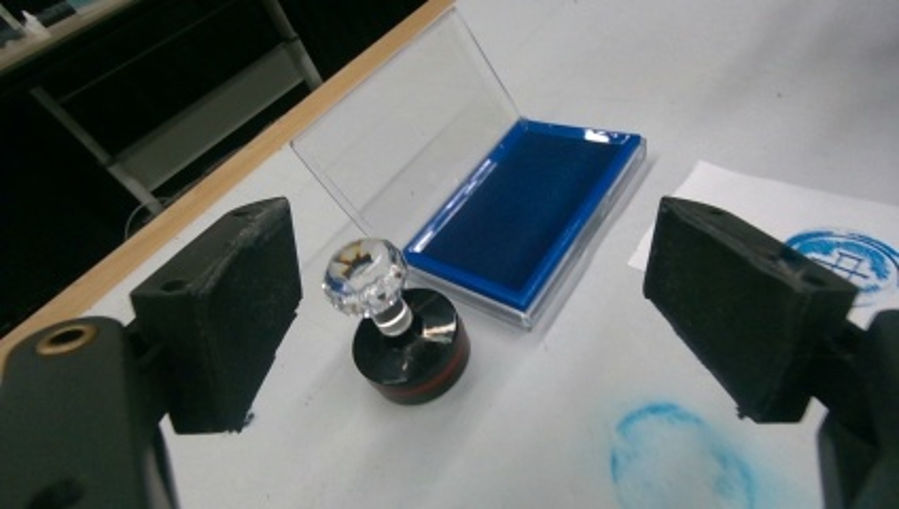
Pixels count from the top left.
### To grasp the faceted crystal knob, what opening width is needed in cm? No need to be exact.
It's about 3 centimeters across.

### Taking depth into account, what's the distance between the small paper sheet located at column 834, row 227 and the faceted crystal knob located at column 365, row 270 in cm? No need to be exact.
Straight line: 21 centimeters.

